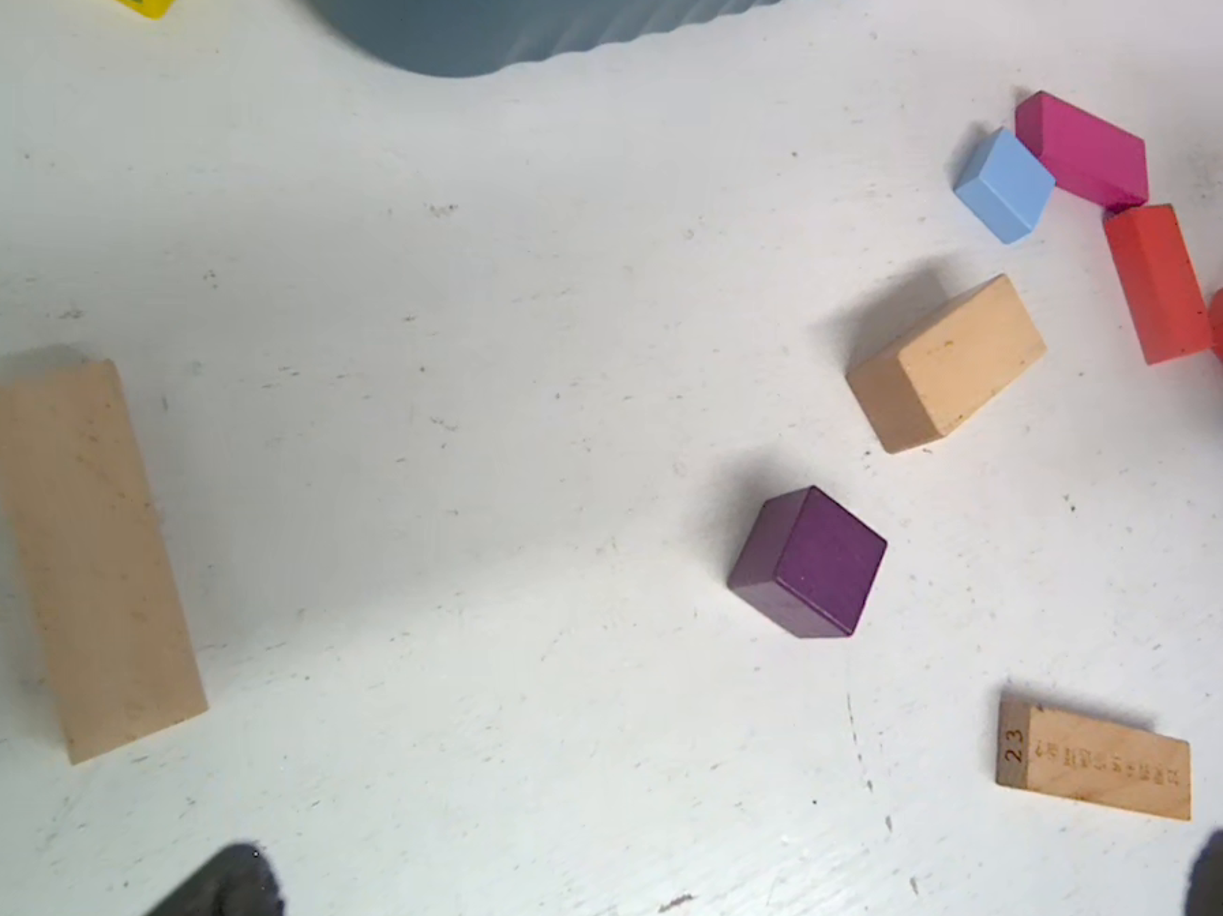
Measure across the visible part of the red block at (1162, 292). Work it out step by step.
Real span ~ 6.0 cm
Edge pixels: (1135, 208), (1183, 354)
Span in pixels = sqrt((1183 - 1135)**2 + (354 - 208)**2) = 154 px
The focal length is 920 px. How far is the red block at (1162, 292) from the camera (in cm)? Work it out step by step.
Distance from the camera = focal length * real span / span in pixels = 920 * 6.0 / 154 = 35.8 cm
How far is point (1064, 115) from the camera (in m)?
0.374
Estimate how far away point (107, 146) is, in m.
0.223
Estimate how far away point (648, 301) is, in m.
0.280
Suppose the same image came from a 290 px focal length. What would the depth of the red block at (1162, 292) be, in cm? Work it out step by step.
Distance from the camera = focal length * real span / span in pixels = 290 * 6.0 / 154 = 11.3 cm
